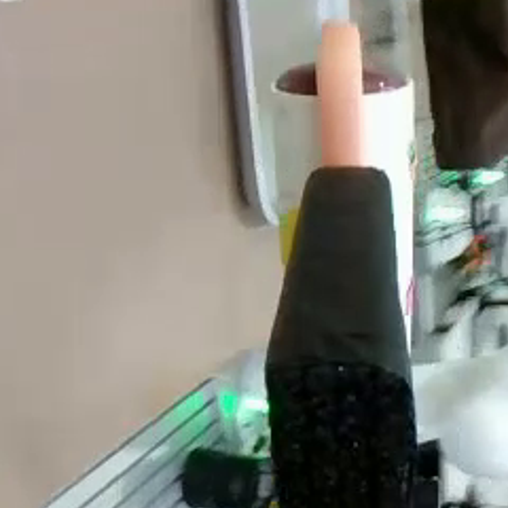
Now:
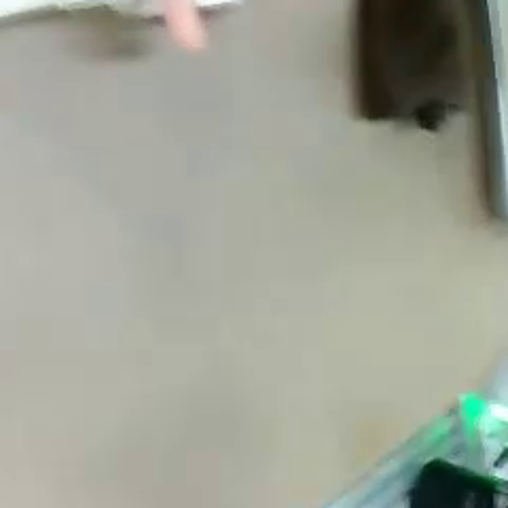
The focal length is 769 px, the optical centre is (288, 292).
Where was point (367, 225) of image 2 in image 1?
[152, 198]
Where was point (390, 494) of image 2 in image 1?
[163, 479]
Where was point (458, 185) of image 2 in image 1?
[217, 175]
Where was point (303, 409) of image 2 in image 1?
[111, 348]
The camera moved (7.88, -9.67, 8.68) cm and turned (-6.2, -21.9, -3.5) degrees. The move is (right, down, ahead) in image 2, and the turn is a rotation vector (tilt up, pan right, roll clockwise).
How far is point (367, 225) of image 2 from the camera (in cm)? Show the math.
Same point in image 1: (152, 198)
Lens distortion: small
With the camera's turn undone = (152, 198) rotated by (6.2, 21.9, 3.5) degrees = (459, 111)
Shift in y = 111 - 225 = -114 px
Pixels from centre = 111 - 292 = -181 px
Depth = (focal length · move down - pixels from centre · move ahead) / shift = (769 · (-9.67) - (-181) · 8.68) / (-114) = (-7436.23 - (-1571.08)) / (-114) = -5865.15 / (-114) = 51.4 cm
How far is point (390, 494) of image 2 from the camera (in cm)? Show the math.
Same point in image 1: (163, 479)
Lens distortion: too large to triangulate
Depth by eye ≈ 82.7 cm
